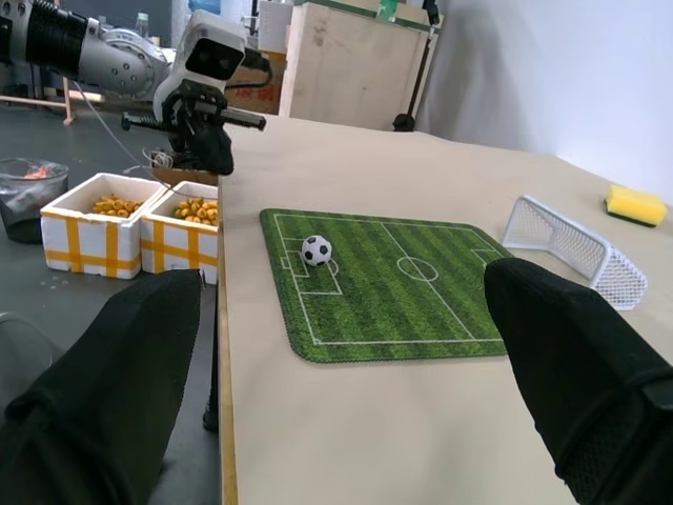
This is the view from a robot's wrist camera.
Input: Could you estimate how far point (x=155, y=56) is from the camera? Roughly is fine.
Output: I'd estimate 39 centimeters.
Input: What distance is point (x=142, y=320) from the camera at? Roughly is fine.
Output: Estimated at 7 centimeters.
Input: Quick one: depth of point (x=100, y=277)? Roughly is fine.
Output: About 156 centimeters.
